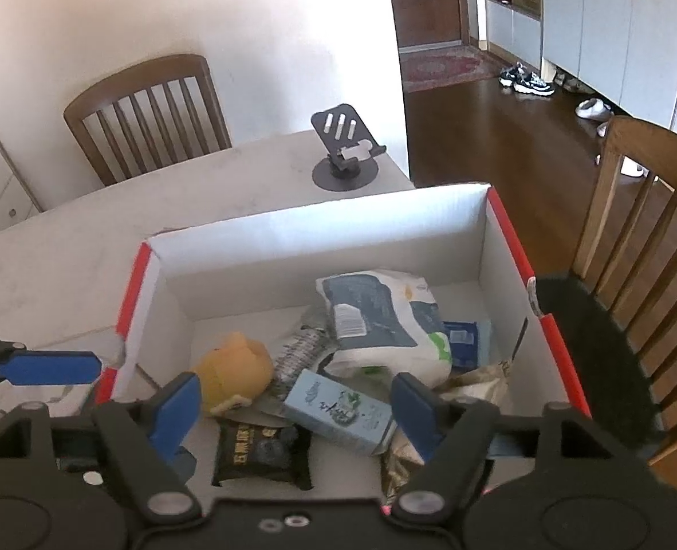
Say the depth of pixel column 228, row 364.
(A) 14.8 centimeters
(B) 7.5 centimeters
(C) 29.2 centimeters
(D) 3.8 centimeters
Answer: (C) 29.2 centimeters
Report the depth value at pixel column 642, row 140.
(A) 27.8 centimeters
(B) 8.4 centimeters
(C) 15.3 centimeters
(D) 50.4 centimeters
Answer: (D) 50.4 centimeters
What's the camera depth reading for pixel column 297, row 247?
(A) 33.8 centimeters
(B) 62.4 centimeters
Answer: (A) 33.8 centimeters
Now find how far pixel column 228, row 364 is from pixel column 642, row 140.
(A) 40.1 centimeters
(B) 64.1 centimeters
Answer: (B) 64.1 centimeters
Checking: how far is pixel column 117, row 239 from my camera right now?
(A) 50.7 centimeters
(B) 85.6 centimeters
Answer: (A) 50.7 centimeters
